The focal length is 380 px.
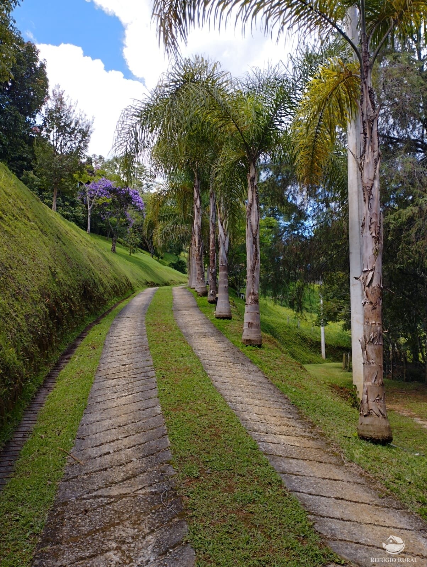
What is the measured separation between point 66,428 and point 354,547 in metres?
3.41

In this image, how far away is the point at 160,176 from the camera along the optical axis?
36.6ft

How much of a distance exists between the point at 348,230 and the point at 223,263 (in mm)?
4220

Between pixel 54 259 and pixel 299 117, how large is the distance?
7.22 meters

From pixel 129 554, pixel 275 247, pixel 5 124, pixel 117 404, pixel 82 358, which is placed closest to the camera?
pixel 129 554

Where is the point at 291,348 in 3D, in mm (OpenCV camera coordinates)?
(4210, 3503, 20453)

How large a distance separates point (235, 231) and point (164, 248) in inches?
926

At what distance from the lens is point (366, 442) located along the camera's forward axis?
4.59 m

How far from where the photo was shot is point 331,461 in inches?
159

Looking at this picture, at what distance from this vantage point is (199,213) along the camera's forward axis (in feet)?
54.5

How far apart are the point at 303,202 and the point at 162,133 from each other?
19.0 feet

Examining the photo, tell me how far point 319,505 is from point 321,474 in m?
0.60

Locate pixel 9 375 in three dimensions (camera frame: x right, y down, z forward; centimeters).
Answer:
(-276, 124, 514)

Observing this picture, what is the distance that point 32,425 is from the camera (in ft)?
15.8

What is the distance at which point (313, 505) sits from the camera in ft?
10.3

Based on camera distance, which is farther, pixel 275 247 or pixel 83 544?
pixel 275 247

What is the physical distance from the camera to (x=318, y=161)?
7.33 meters

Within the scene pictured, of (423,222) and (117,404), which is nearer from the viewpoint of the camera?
(117,404)

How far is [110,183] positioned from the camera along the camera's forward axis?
29.8 m

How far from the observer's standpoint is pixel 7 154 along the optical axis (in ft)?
79.2

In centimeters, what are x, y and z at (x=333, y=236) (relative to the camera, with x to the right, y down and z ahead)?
(367, -143, 1162)

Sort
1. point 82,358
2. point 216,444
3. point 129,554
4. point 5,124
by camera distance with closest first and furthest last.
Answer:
1. point 129,554
2. point 216,444
3. point 82,358
4. point 5,124
